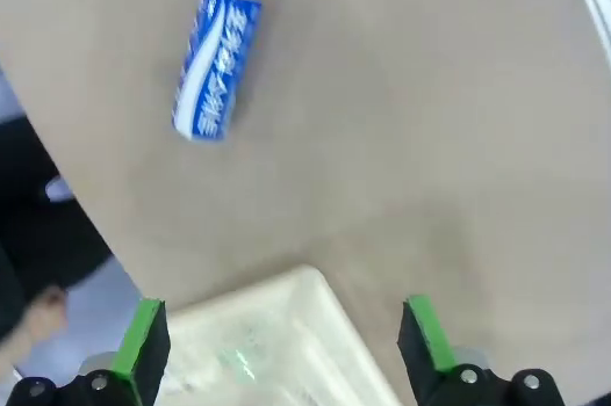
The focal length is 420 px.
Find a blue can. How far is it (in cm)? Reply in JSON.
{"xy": [227, 17], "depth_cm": 31.7}
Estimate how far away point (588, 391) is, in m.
0.387
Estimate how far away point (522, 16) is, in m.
0.286
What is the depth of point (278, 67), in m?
0.371
